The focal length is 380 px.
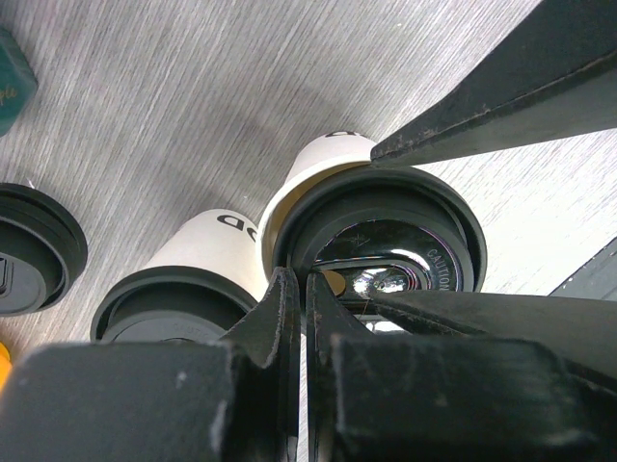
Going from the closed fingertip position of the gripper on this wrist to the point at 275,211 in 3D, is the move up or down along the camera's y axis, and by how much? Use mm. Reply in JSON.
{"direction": "up", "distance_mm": 27}

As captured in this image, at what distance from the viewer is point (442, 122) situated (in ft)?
0.27

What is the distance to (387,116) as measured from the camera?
0.806 ft

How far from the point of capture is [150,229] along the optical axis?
27.7cm

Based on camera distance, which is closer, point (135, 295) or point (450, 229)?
point (450, 229)

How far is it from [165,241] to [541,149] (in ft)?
0.90

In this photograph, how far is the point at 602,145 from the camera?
0.847ft

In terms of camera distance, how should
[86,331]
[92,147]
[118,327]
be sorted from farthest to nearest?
[86,331] → [92,147] → [118,327]

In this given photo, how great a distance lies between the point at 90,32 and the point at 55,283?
16.4cm

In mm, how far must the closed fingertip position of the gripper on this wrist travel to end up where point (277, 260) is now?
12

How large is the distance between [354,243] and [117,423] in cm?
11.4

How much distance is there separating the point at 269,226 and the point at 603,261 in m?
0.29

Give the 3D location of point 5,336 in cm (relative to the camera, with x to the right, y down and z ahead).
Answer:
(-25.8, 8.8, 31.8)

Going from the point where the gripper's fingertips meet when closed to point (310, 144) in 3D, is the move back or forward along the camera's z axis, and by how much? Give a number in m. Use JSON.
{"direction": "forward", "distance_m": 0.080}

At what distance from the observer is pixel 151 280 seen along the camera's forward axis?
0.553 feet

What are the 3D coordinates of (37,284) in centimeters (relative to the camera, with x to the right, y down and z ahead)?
(-18.0, 3.4, 24.7)

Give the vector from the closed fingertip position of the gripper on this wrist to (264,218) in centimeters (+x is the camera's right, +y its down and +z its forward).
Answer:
(-1.5, -2.4, 0.8)

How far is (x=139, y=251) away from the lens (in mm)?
285

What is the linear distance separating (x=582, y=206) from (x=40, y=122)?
382 mm

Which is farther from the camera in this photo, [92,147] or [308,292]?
[92,147]

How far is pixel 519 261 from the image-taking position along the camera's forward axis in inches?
11.75

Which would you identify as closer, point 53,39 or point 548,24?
point 548,24

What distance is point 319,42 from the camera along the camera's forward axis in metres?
0.23

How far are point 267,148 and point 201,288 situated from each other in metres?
0.12

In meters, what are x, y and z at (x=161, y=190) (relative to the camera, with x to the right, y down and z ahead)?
(-0.103, -0.030, 0.264)

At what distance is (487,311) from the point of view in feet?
0.30

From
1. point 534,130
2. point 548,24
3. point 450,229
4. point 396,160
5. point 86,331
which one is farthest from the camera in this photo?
point 86,331
